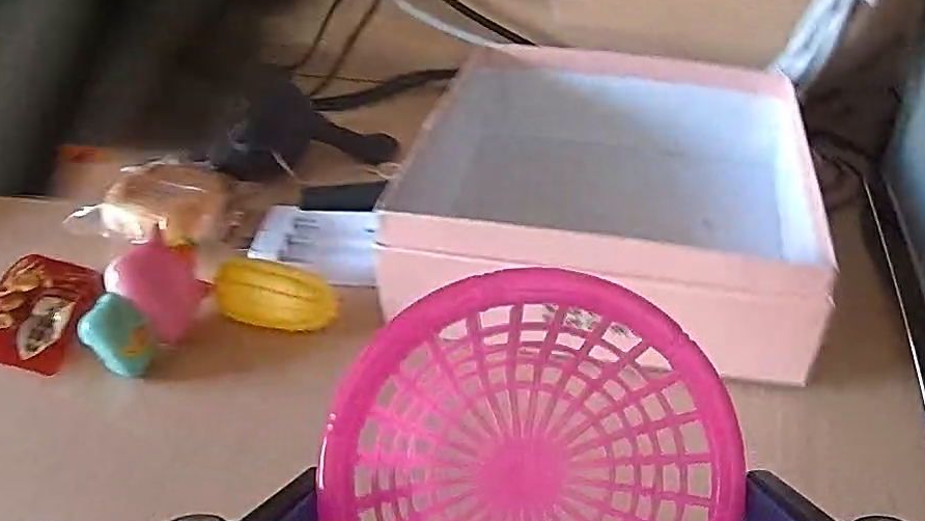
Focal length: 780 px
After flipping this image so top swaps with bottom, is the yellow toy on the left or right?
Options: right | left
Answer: left
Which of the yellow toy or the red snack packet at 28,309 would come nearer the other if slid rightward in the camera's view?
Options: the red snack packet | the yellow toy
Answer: the red snack packet
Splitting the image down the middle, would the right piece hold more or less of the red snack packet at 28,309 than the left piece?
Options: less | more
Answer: less
